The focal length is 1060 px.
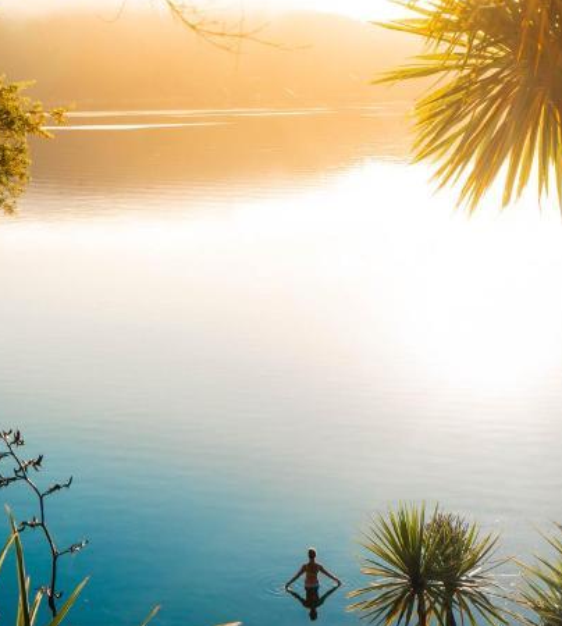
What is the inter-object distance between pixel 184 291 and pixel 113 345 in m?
8.27

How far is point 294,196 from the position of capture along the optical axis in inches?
3069

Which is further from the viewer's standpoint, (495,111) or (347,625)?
(347,625)

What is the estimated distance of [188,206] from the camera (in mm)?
71212

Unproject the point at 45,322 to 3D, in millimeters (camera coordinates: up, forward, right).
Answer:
(-346, 41612, -9297)

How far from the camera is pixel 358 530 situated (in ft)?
79.7

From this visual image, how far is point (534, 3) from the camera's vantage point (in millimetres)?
7305

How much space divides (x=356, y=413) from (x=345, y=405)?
0.87m

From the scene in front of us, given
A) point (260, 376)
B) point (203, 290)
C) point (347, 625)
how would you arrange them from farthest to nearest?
point (203, 290), point (260, 376), point (347, 625)

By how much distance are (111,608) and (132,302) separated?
25.4 meters

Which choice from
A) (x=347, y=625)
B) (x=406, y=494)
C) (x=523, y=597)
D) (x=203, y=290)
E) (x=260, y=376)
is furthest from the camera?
(x=203, y=290)

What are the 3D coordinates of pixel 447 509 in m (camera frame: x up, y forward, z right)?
(-4.71, 25.81, 3.98)

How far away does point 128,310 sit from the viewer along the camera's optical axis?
1733 inches

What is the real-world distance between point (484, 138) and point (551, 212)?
6785 centimetres

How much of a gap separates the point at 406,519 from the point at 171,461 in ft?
64.4

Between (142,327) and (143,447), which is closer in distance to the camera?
(143,447)

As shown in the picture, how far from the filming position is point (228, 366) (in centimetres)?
3665

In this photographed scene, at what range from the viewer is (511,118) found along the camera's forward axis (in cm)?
848

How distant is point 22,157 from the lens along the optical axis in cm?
1265

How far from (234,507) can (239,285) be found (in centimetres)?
2292

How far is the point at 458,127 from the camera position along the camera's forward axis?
9179 millimetres

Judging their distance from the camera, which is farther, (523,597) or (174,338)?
(174,338)

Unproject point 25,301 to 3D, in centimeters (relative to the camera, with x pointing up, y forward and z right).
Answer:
(51, 4510, -1092)
